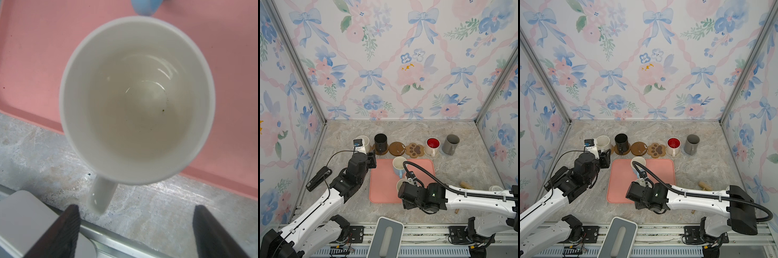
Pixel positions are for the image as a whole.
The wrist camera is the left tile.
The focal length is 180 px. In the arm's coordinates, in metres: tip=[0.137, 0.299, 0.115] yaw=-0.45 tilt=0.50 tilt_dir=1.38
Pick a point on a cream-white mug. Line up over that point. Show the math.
Cream-white mug: at (137, 100)
Going straight down, the gripper lands at: (152, 164)
Offset right in the picture ≈ -0.016 m
Offset up in the picture ≈ 0.065 m
Picture right, in the arm's axes = (cos(yaw), sin(yaw)) = (cos(-0.45), sin(-0.45)) = (0.900, -0.435)
Picture up, in the arm's axes = (-sin(yaw), cos(yaw)) = (0.435, 0.900)
Move = offset right × picture right + offset up × picture up = -0.016 × (0.900, -0.435) + 0.065 × (0.435, 0.900) = (0.014, 0.065) m
New position = tip + move = (0.137, 0.299) + (0.014, 0.065) = (0.151, 0.364) m
Distance to move = √(0.014² + 0.065²) = 0.066 m
Already lined up (within 0.02 m)? 0.066 ≥ 0.02, so no
